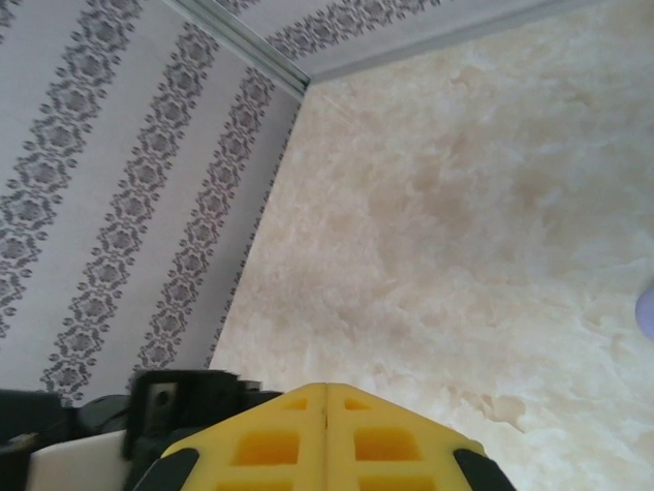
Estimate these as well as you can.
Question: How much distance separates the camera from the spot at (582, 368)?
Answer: about 33.0 centimetres

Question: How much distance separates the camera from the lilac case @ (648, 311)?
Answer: about 29.7 centimetres

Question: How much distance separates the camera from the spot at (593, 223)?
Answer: about 36.0 centimetres

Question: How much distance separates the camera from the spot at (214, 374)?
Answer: about 17.7 centimetres

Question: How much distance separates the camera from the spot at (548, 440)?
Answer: about 33.0 centimetres

